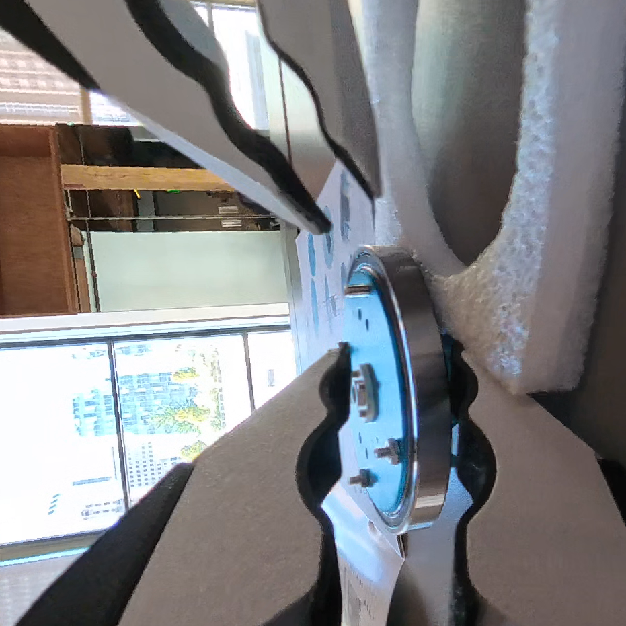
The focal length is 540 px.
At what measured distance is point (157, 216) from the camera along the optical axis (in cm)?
338.0

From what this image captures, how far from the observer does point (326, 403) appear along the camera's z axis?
11.0cm

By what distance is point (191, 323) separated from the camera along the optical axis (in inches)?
137.30

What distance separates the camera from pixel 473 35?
14.5 cm

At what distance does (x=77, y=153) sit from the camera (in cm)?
319.2

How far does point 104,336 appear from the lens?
3.553m

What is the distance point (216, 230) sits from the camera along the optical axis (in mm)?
3625

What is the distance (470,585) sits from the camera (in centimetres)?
6.5

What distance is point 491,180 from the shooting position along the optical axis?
13.7cm
